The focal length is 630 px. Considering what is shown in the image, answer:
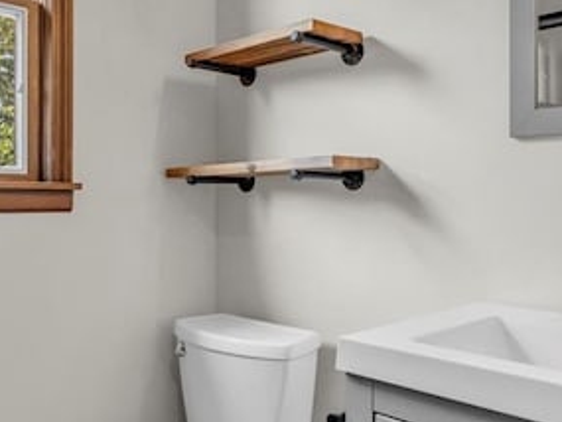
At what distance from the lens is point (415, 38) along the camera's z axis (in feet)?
4.98

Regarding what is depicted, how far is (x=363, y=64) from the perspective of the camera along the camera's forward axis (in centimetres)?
163

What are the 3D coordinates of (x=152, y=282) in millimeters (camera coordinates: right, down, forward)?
(-389, 216, 1892)

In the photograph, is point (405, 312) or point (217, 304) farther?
point (217, 304)

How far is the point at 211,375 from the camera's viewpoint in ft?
5.58

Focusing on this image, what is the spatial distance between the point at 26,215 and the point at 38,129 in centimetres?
24

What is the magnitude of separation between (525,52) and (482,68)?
0.10 m

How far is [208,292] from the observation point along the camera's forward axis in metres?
2.04

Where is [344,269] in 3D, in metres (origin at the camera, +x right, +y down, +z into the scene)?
(0.17, 0.15, 1.69)

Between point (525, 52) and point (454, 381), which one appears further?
point (525, 52)

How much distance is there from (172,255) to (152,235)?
10 centimetres

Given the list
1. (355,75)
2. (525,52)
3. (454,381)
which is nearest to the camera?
(454,381)

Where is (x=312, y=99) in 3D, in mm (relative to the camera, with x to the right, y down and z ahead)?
(86, -313, 1757)

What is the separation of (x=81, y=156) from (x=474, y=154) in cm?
103

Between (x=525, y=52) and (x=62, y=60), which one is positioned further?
(x=62, y=60)

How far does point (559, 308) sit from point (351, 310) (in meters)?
0.54

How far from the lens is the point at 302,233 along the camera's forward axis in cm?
179

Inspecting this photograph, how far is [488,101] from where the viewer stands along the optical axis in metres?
1.39

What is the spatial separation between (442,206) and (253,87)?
745 millimetres

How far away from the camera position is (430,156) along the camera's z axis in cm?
150

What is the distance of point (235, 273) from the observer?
1.99 m

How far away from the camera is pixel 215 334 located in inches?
67.1

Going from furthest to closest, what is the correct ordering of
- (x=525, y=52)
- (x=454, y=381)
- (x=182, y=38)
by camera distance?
(x=182, y=38), (x=525, y=52), (x=454, y=381)
